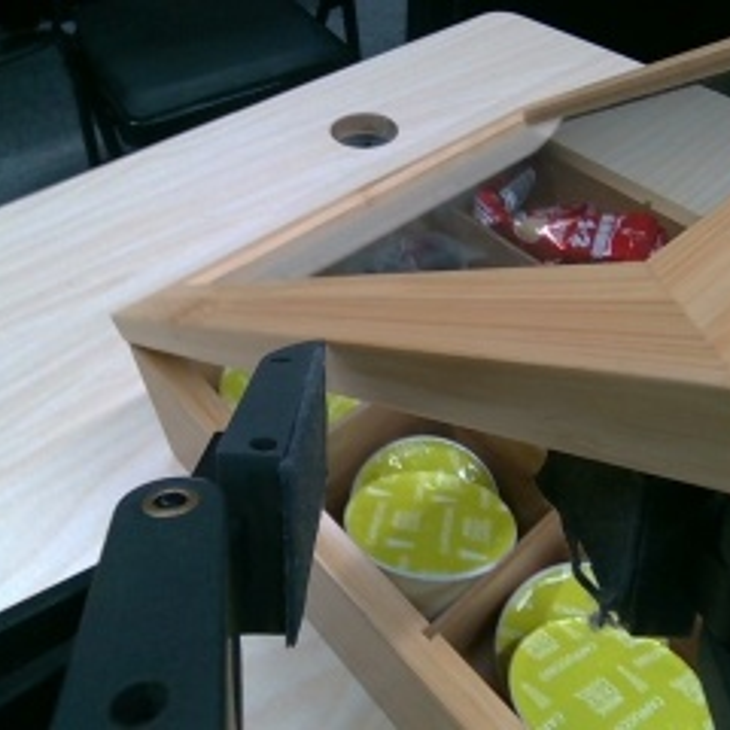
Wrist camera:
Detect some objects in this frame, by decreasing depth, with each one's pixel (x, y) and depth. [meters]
black chair: [141, 71]; 0.967 m
red candy wrapper: [497, 205]; 0.306 m
green lidded cup: [412, 454]; 0.231 m
green lidded cup: [555, 591]; 0.205 m
green lidded cup: [433, 533]; 0.200 m
green lidded cup: [567, 670]; 0.180 m

